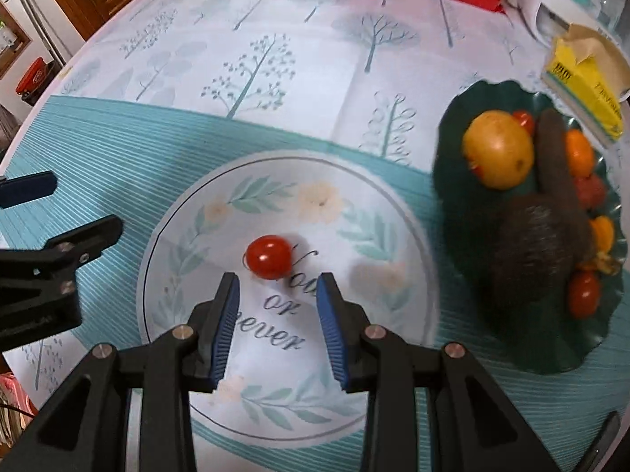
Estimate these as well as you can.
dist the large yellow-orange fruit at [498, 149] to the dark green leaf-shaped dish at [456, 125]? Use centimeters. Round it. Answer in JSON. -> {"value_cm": 4}
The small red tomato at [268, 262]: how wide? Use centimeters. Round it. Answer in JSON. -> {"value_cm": 3}
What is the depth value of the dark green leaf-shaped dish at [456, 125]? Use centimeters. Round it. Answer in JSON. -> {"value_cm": 16}
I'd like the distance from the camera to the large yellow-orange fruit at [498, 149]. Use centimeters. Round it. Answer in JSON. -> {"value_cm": 12}
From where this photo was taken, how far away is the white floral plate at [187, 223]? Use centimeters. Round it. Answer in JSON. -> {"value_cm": 19}
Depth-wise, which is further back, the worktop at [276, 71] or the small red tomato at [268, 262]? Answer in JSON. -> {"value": "worktop"}
